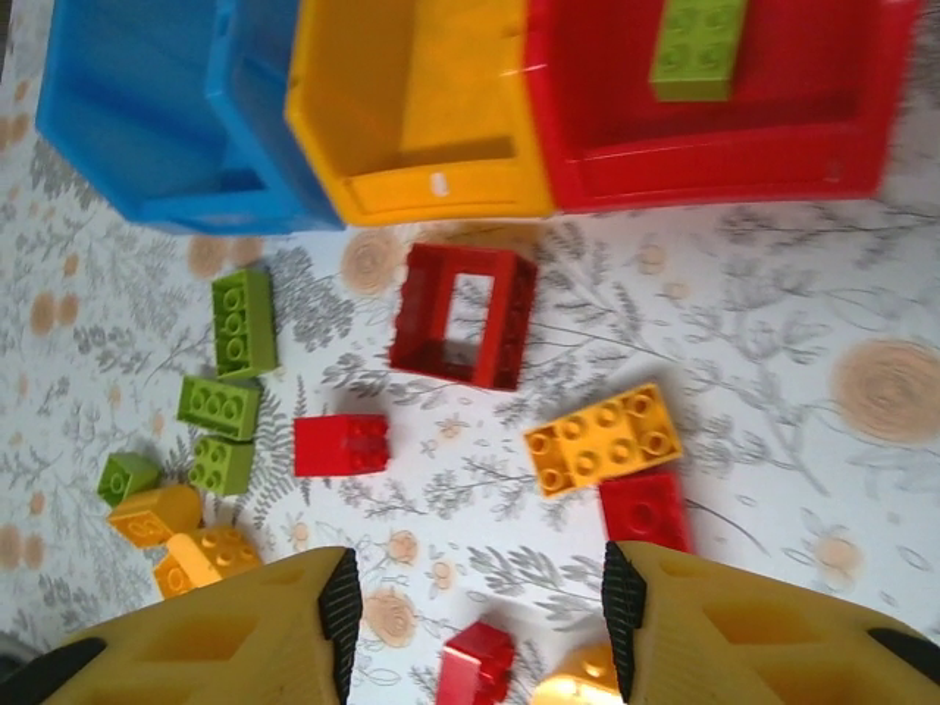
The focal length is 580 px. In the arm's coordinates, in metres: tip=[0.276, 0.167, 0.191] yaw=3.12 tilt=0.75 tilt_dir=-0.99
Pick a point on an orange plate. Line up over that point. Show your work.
Orange plate: at (604, 438)
Where the gripper would land: (662, 492)
Gap right in the image ≈ -0.022 m
Gap up in the image ≈ 0.022 m
Image right, in the arm's axes = (cos(yaw), sin(yaw)) = (cos(3.12), sin(3.12)) = (-1.000, 0.022)
Image up, in the arm's axes = (-sin(yaw), cos(yaw)) = (-0.022, -1.000)
Move = gap right × image right + gap up × image up = -0.022 × (-1.000, 0.022) + 0.022 × (-0.022, -1.000) = (0.022, -0.022) m
Goal = tip + move = (0.276, 0.167) + (0.022, -0.022) = (0.298, 0.145) m
Length of the move = √(0.022² + (-0.022)²) = 0.031 m
Lined up already (within 0.02 m)? 0.031 ≥ 0.02, so no
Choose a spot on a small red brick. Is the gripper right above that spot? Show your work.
Small red brick: at (478, 664)
Where the gripper would land: (662, 492)
Gap right in the image ≈ -0.080 m
Gap up in the image ≈ -0.075 m
Image right, in the arm's axes = (cos(yaw), sin(yaw)) = (cos(3.12), sin(3.12)) = (-1.000, 0.022)
Image up, in the arm's axes = (-sin(yaw), cos(yaw)) = (-0.022, -1.000)
Move = gap right × image right + gap up × image up = -0.080 × (-1.000, 0.022) + (-0.075) × (-0.022, -1.000) = (0.082, 0.073) m
Goal = tip + move = (0.276, 0.167) + (0.082, 0.073) = (0.358, 0.240) m
Length of the move = √(0.082² + 0.073²) = 0.110 m
Lined up (within 0.02 m)? 0.110 ≥ 0.02, so no
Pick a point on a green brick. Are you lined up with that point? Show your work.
Green brick: at (698, 47)
Where the gripper would land: (662, 492)
Gap right in the image ≈ 0.029 m
Gap up in the image ≈ 0.183 m
Image right, in the arm's axes = (cos(yaw), sin(yaw)) = (cos(3.12), sin(3.12)) = (-1.000, 0.022)
Image up, in the arm's axes = (-sin(yaw), cos(yaw)) = (-0.022, -1.000)
Move = gap right × image right + gap up × image up = 0.029 × (-1.000, 0.022) + 0.183 × (-0.022, -1.000) = (-0.033, -0.182) m
Goal = tip + move = (0.276, 0.167) + (-0.033, -0.182) = (0.243, -0.015) m
Length of the move = √((-0.033)² + (-0.182)²) = 0.185 m
Lined up (within 0.02 m)? 0.185 ≥ 0.02, so no
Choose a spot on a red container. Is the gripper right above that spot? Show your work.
Red container: at (705, 154)
Where the gripper would land: (662, 492)
Gap right in the image ≈ 0.029 m
Gap up in the image ≈ 0.126 m
Image right, in the arm's axes = (cos(yaw), sin(yaw)) = (cos(3.12), sin(3.12)) = (-1.000, 0.022)
Image up, in the arm's axes = (-sin(yaw), cos(yaw)) = (-0.022, -1.000)
Move = gap right × image right + gap up × image up = 0.029 × (-1.000, 0.022) + 0.126 × (-0.022, -1.000) = (-0.032, -0.125) m
Goal = tip + move = (0.276, 0.167) + (-0.032, -0.125) = (0.244, 0.042) m
Length of the move = √((-0.032)² + (-0.125)²) = 0.129 m
Lined up (within 0.02 m)? 0.129 ≥ 0.02, so no
